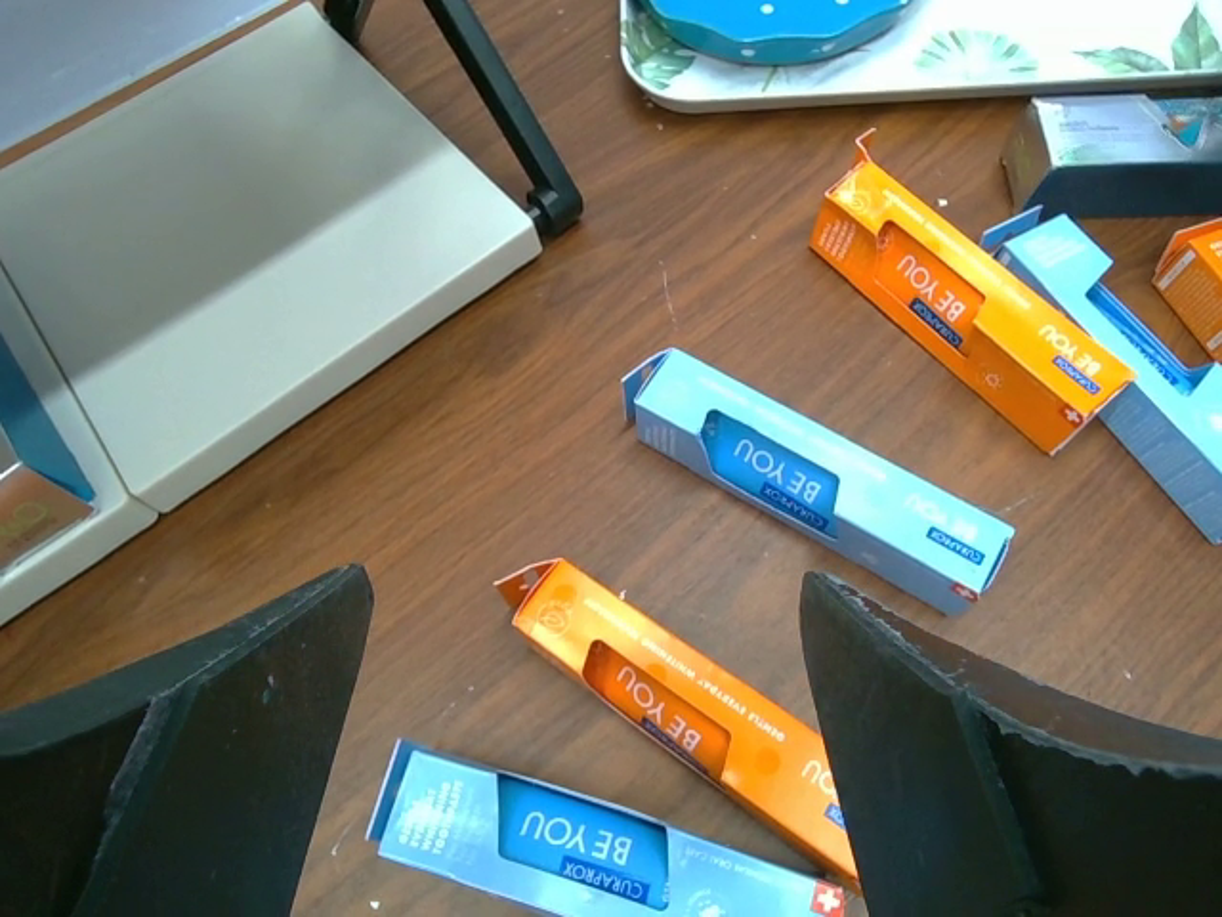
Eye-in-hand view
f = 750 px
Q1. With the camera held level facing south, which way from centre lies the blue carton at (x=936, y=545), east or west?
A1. West.

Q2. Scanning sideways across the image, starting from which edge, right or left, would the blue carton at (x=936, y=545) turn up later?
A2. Left.

